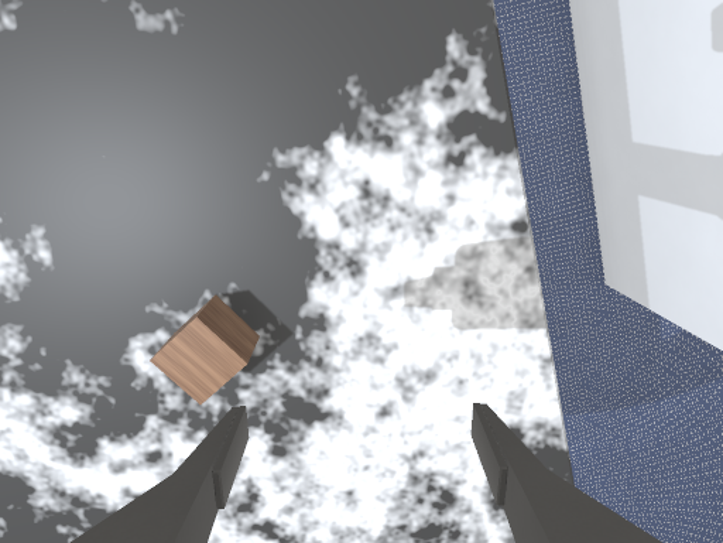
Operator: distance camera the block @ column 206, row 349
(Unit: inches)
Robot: 9.2 inches.
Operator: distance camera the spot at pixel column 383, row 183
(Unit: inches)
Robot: 9.7 inches.
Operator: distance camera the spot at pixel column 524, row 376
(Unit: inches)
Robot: 11.1 inches.
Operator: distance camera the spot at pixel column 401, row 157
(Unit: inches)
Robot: 9.6 inches.
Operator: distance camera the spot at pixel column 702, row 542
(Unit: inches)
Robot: 43.0 inches.
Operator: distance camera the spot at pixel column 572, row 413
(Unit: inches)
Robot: 39.0 inches.
